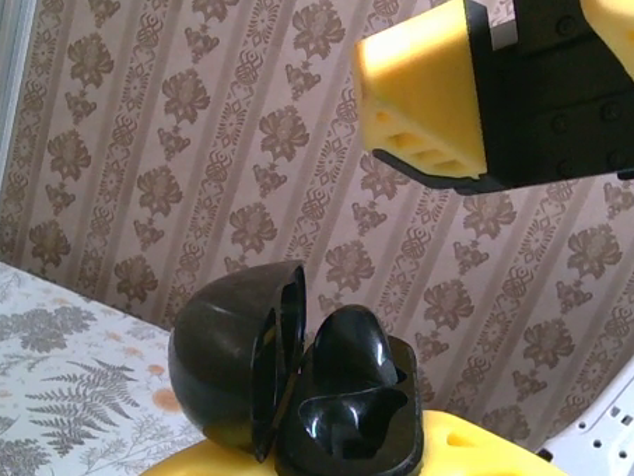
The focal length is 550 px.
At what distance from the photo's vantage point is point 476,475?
2.71 inches

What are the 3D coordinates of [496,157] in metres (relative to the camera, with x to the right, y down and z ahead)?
(0.060, -0.027, 0.182)

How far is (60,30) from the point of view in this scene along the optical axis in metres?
0.745

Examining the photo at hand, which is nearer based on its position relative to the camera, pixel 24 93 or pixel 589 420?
pixel 589 420

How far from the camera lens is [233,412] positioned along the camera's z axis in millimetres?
66

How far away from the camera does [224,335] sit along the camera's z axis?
7.1 centimetres

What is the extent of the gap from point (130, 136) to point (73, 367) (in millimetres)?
324

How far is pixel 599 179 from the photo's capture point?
0.654 meters

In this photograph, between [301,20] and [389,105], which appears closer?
[389,105]

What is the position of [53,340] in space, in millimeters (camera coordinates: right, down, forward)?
(-298, 117, 625)

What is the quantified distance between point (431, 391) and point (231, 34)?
1.788 feet

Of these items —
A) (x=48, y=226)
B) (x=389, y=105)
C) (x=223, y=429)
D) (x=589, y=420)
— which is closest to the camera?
(x=223, y=429)

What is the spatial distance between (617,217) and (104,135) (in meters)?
0.684

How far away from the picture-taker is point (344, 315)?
9.4 cm

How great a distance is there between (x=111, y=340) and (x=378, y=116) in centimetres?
60.1

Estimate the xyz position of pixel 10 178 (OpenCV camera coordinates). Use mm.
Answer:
(-445, -86, 805)

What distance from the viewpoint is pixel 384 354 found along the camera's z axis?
9.1 cm

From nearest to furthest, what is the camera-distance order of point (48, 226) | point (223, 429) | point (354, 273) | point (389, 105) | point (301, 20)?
point (223, 429) < point (389, 105) < point (301, 20) < point (354, 273) < point (48, 226)

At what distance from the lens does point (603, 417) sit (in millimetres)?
409

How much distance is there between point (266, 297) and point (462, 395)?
724 millimetres

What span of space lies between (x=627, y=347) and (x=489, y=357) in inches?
6.92

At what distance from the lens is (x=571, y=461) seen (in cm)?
39.8

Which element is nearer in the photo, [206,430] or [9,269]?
[206,430]
